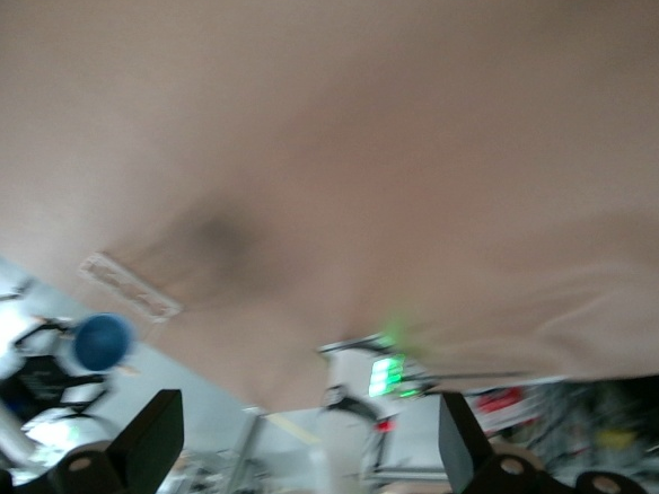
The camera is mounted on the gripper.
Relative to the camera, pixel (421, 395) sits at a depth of 1042 mm.
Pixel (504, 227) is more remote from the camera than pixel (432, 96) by 109 mm.
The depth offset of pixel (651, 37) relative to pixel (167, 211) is -435 mm.
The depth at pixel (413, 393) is 1020 mm.
